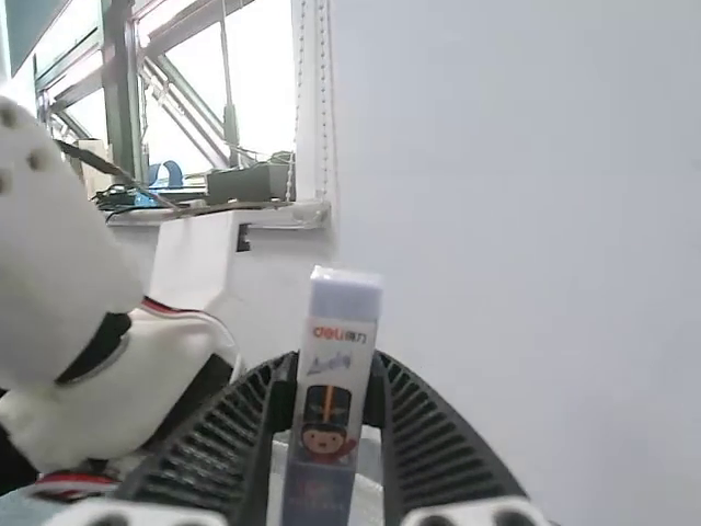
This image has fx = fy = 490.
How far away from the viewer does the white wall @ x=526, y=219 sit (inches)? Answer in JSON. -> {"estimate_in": 16.3}
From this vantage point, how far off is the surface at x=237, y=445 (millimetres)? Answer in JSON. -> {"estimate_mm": 91}
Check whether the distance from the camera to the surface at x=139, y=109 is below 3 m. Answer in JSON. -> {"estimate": true}
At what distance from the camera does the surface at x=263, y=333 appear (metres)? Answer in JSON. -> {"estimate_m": 0.711}
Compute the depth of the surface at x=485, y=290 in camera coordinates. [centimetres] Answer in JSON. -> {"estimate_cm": 44.8}
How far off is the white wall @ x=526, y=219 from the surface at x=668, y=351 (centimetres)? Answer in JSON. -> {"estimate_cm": 14.1}
